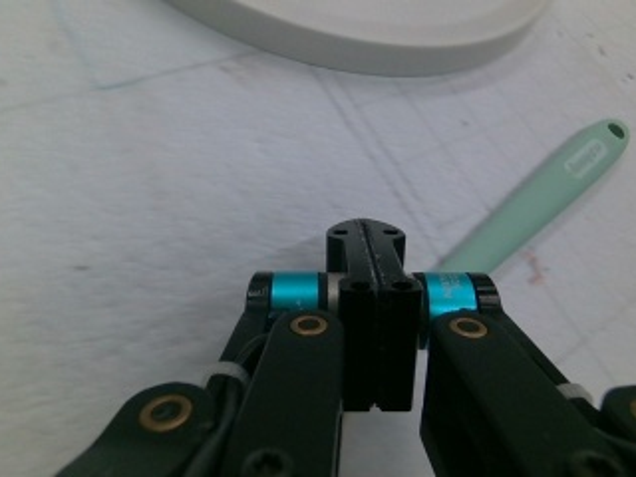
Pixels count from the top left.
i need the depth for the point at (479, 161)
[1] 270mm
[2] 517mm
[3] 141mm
3

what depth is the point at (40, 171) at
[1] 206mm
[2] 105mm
2

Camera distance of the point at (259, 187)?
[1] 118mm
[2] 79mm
1

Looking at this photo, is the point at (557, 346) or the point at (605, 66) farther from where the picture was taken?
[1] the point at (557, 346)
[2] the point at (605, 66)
2

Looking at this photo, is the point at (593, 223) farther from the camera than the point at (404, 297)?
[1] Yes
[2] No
1

